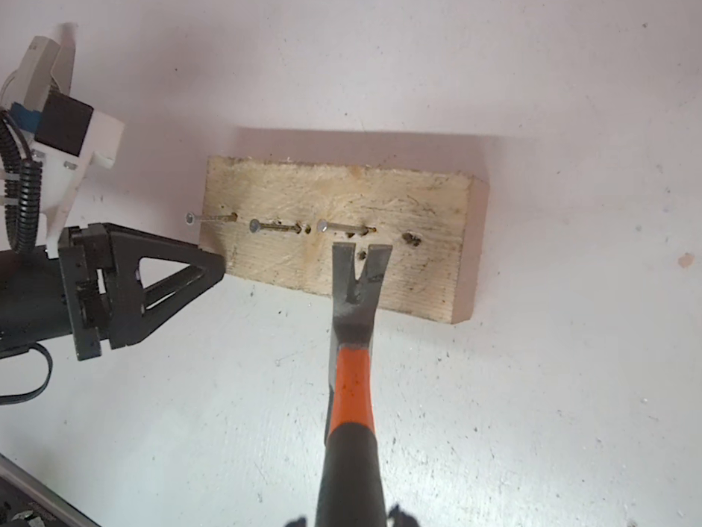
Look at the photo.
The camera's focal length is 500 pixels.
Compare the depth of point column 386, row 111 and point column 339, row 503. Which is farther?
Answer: point column 386, row 111
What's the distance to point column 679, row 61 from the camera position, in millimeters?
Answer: 262
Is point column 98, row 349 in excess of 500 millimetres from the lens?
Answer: No
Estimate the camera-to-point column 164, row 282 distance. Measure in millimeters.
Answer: 350
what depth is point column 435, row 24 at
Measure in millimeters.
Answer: 330
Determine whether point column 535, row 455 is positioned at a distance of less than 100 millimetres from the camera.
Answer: No
